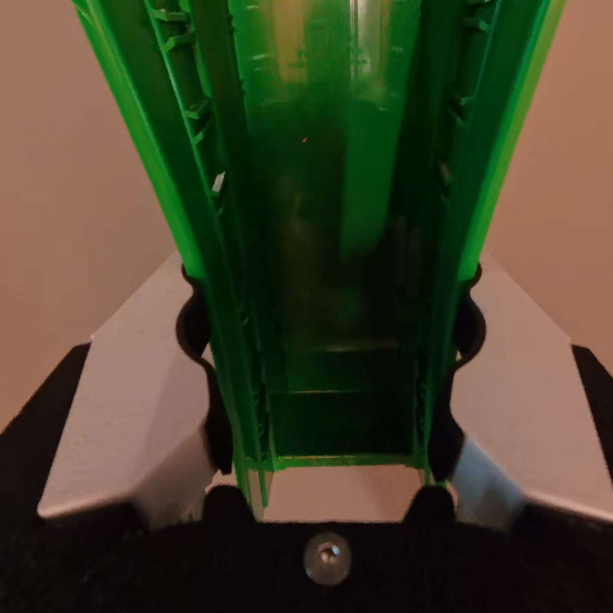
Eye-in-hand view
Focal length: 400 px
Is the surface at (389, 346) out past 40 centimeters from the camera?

no

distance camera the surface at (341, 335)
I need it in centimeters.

22.8 centimeters

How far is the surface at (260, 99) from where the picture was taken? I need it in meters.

0.163 meters

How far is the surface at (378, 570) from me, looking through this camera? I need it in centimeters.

5.0 centimeters

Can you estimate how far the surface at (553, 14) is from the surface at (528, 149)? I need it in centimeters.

15.0 centimeters

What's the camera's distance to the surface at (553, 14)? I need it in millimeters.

71 millimeters

